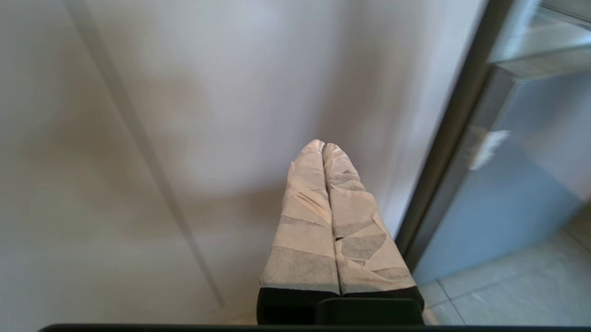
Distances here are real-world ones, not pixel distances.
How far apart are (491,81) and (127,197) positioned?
653 mm

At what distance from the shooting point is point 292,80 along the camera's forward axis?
0.444 metres

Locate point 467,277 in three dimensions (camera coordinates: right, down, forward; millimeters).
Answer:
(612, 387, 1076)

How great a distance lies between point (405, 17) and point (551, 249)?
1188 mm

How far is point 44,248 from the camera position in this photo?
530 mm

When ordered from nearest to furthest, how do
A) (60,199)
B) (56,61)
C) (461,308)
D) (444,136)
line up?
1. (56,61)
2. (60,199)
3. (444,136)
4. (461,308)

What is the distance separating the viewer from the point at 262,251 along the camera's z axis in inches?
30.07

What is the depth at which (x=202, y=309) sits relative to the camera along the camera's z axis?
91.1 centimetres

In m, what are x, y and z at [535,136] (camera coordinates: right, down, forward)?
(0.469, -0.065, 0.590)

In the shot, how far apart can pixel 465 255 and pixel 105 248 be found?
1.011 metres

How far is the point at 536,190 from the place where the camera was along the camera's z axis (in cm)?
78.3

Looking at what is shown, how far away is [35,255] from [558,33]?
0.990m

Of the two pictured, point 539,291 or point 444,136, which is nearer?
point 444,136

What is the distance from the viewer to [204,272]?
2.488ft

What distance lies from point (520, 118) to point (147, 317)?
39.81 inches

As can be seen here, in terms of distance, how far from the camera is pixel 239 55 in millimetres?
394

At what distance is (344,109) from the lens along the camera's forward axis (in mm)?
513

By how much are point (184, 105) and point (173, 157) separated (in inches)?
3.84

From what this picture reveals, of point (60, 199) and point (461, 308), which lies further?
point (461, 308)

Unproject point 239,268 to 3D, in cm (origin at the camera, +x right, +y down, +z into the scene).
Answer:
(-14.7, 25.9, 79.3)

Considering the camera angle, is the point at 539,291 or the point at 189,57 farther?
the point at 539,291

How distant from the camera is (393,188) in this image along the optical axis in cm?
73.4

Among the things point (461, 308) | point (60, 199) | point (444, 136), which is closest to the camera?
point (60, 199)
